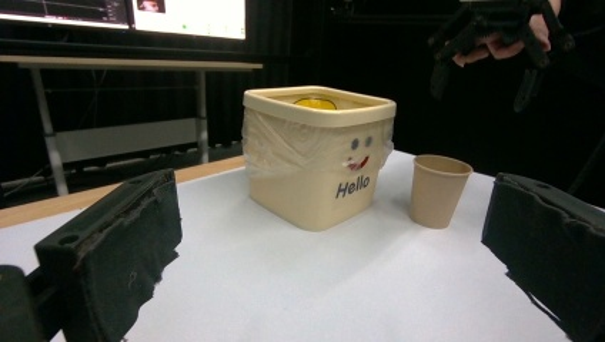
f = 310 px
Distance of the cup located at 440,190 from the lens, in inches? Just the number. 14.8
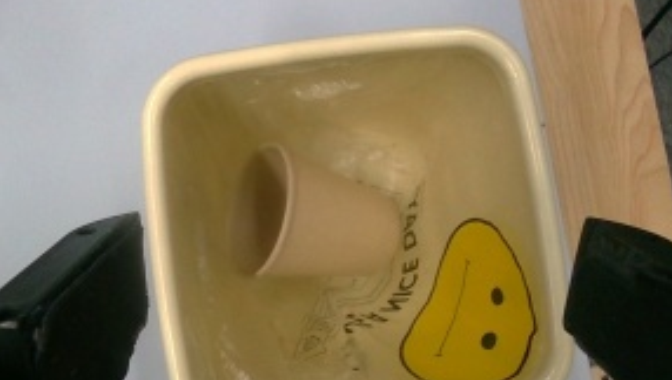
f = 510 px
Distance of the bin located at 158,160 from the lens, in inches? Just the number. 7.7
